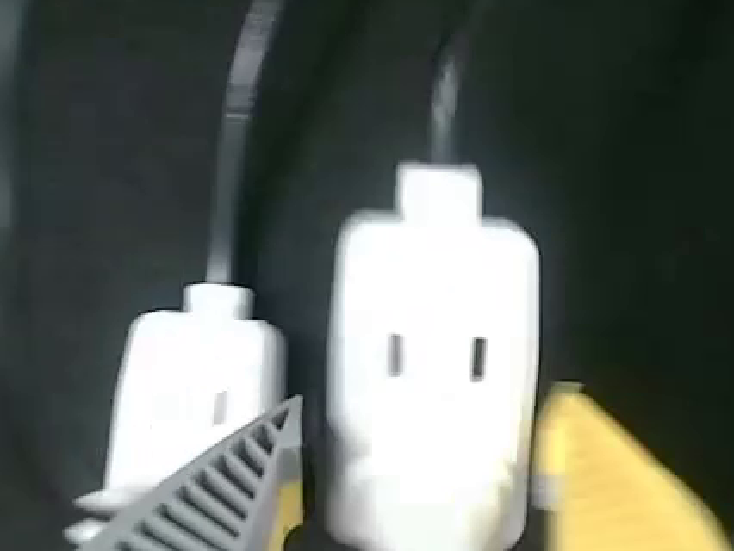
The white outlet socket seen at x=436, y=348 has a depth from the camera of 0.12 m.
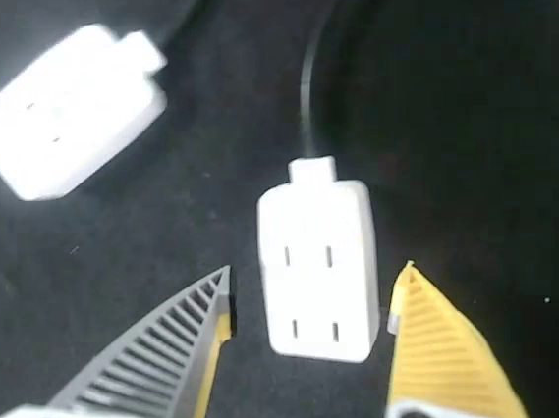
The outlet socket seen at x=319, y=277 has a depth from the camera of 0.12 m.
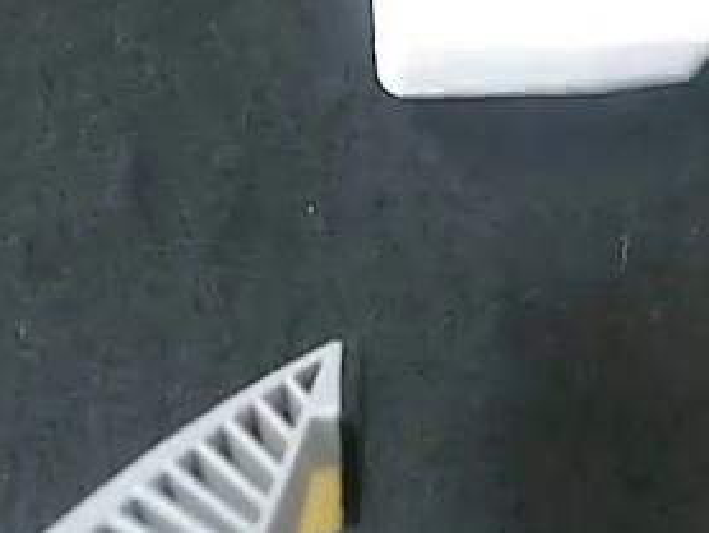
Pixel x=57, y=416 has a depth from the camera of 0.17 m.
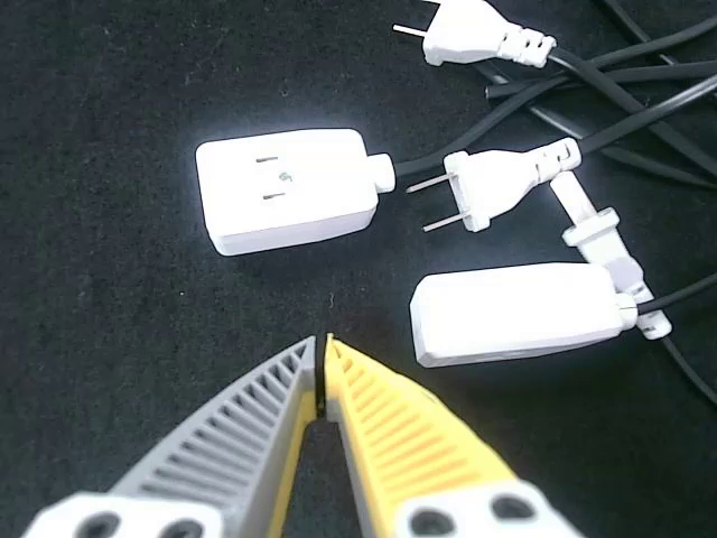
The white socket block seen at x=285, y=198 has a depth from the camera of 0.14 m.
